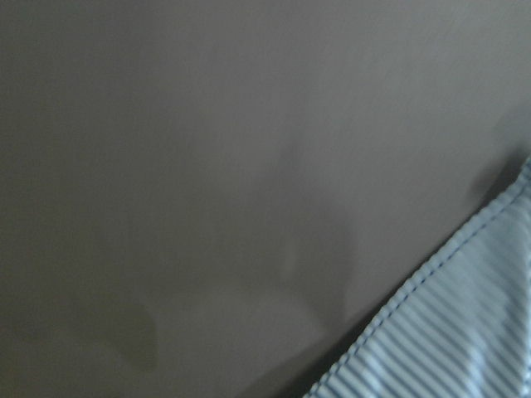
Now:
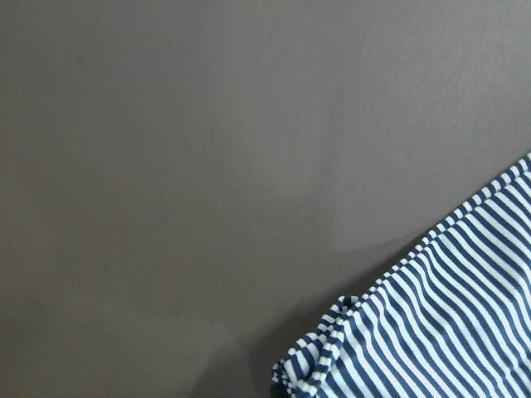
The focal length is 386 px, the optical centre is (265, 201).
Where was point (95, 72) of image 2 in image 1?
out of view
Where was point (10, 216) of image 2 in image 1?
out of view
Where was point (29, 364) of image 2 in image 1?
out of view
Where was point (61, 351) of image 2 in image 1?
out of view
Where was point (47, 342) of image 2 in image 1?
out of view
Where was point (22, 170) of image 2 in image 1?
out of view
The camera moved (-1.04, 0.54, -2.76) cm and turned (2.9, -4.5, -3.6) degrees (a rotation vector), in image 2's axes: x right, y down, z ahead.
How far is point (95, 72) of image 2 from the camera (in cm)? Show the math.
Match in image 1: out of view, so can't triangulate
Estimated depth ≈ 19.2 cm
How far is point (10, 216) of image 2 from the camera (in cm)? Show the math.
Match in image 1: out of view, so can't triangulate
Estimated depth ≈ 18.6 cm
